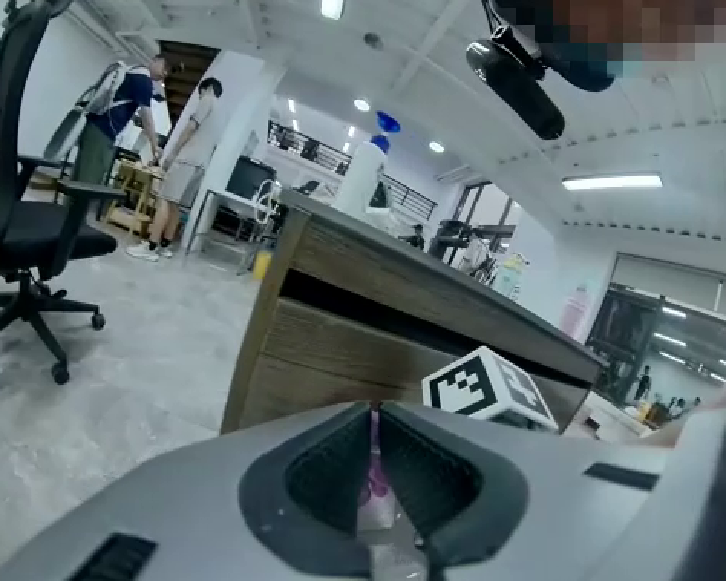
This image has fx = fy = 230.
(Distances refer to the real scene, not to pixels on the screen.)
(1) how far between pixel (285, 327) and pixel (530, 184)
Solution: About 4.23 meters
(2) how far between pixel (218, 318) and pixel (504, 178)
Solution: About 4.07 meters
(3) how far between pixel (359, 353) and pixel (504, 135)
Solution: About 3.44 meters
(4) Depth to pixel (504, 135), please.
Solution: About 2.34 meters
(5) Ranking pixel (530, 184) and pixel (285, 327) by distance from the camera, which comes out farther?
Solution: Pixel (530, 184)
